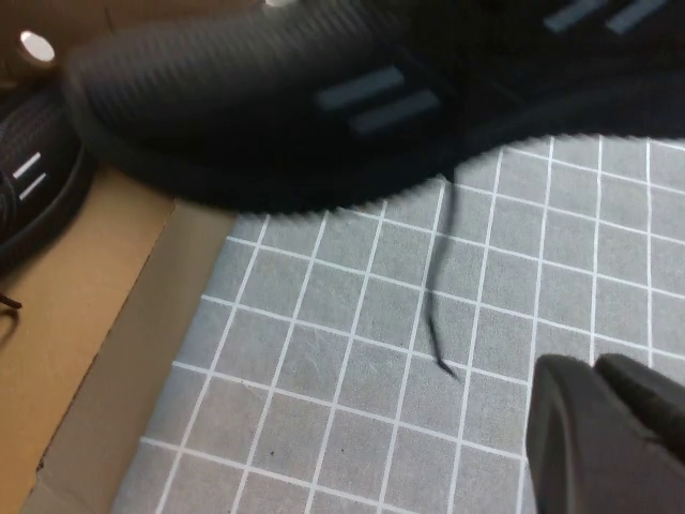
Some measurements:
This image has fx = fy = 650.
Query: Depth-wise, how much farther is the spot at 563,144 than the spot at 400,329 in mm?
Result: 94mm
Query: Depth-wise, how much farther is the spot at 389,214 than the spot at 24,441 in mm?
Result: 105mm
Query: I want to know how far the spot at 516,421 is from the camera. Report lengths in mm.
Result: 404mm
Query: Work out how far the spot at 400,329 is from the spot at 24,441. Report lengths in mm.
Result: 232mm
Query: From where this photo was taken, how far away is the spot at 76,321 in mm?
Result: 405mm
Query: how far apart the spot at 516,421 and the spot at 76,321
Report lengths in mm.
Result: 279mm
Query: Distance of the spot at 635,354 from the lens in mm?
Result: 434mm
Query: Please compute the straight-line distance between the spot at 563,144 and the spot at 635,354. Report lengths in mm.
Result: 181mm
